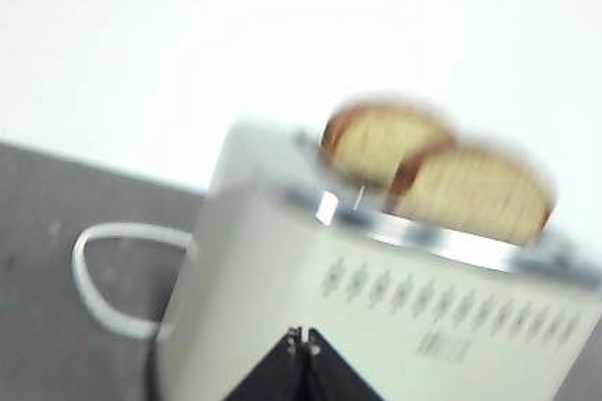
<question>Please indicate whether the bread located at <473, 193> is to the left or right of the robot's gripper in the image.</question>
<answer>right</answer>
<question>Is it more than 10 centimetres in a straight line from the gripper's fingertips to the toaster located at <405, 333>? Write 1 for yes and 0 for no.</question>
<answer>1</answer>
<question>do the fingertips overshoot the bread located at <473, 193> when the gripper goes 40 centimetres forward? Write 1 for yes and 0 for no.</question>
<answer>1</answer>
<question>To head to the toaster located at <405, 333>, should the bread located at <473, 193> move down or up in the image?</question>
<answer>down</answer>
